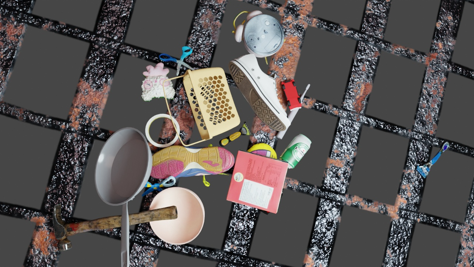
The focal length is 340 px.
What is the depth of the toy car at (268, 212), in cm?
98.0
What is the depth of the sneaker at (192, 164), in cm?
93.7
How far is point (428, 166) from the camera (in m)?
1.069
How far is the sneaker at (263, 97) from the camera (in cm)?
97.2
